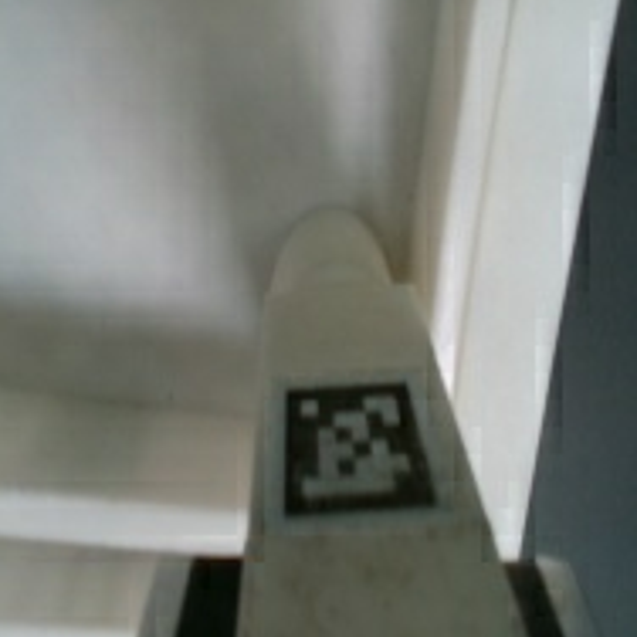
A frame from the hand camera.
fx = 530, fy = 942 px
Pixel (103,93) is at a depth of 12.2 cm.
Pixel (598,584) is at a depth of 16.9 cm.
Pixel (530,232) is at a depth of 11.0 cm.
Pixel (79,252) is at a depth of 12.8 cm.
Pixel (5,381) is at a depth of 13.3 cm.
Pixel (76,11) is at a depth of 11.9 cm.
Pixel (323,259) is at a depth of 11.0 cm.
The estimated distance from pixel (5,381) to pixel (76,11) is 5.4 cm.
